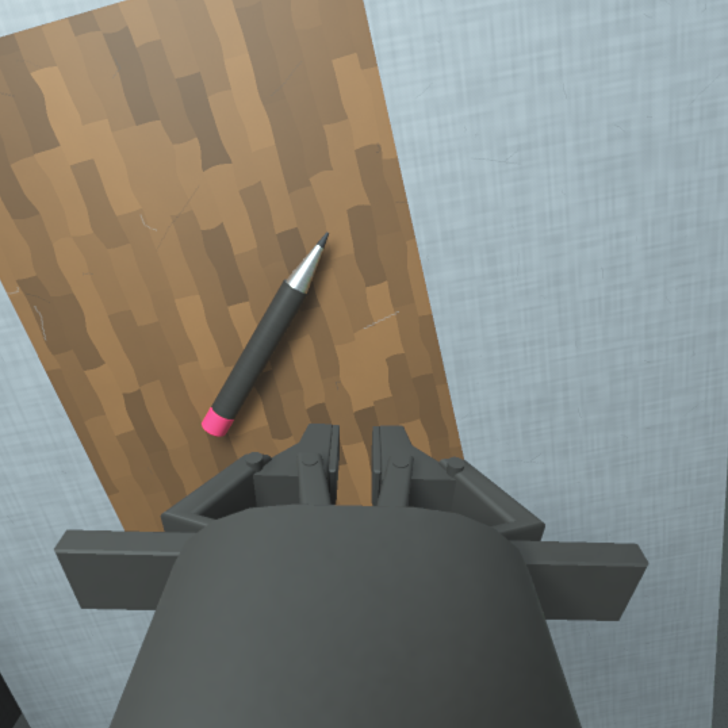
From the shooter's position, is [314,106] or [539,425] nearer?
[314,106]

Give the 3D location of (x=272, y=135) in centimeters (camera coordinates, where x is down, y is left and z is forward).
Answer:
(-12.9, 5.2, 26.6)

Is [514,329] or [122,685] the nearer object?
[514,329]

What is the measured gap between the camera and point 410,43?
25.7cm

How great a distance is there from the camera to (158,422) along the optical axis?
315mm

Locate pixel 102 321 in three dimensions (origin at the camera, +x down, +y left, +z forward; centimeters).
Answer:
(-2.6, 16.3, 29.2)

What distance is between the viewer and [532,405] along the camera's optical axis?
327 mm

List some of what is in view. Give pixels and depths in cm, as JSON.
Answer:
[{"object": "marker", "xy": [263, 344], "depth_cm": 28.5}]

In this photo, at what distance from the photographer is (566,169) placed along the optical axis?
0.922 ft

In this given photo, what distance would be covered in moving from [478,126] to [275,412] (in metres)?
0.215

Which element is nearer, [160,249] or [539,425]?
[160,249]

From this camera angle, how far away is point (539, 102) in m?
0.269

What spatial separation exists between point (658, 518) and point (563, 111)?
11.76 inches

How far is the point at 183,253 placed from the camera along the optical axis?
283mm

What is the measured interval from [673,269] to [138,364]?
0.348 meters

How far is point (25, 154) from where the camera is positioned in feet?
0.860

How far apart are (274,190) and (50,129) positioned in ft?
0.409

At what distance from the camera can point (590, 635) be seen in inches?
15.49
